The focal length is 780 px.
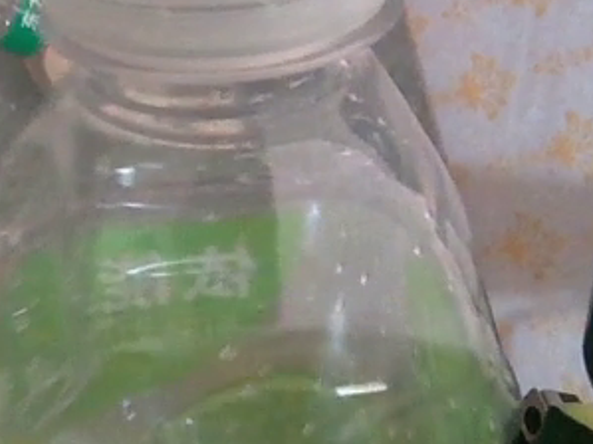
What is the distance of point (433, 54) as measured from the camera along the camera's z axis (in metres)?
0.73

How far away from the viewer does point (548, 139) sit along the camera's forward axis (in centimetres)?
68.8

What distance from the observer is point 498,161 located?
716 millimetres

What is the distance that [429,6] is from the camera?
72.8 cm

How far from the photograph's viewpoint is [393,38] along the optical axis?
27.02 inches

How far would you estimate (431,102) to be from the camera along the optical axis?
0.74 metres

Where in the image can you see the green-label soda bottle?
[240, 335]
